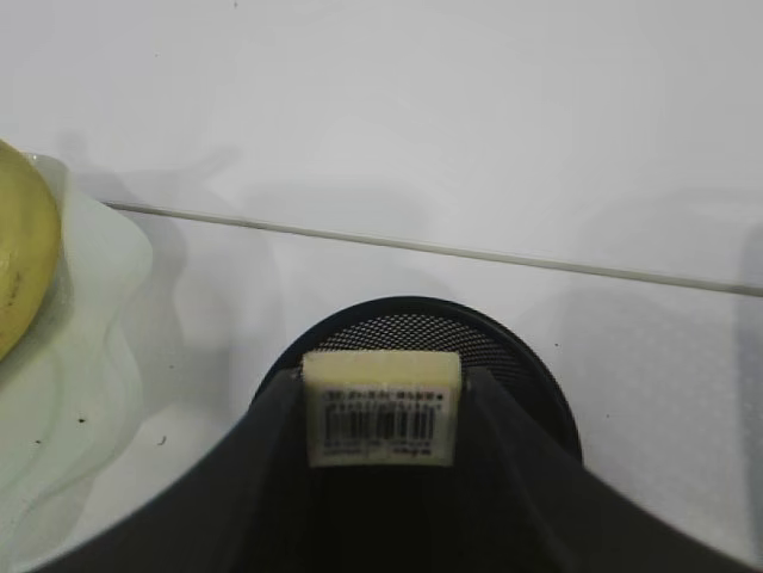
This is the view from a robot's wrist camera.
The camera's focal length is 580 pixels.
- less depth (the banana vs the barcode sticker): the barcode sticker
- approx. length of the barcode sticker: 0.028 m
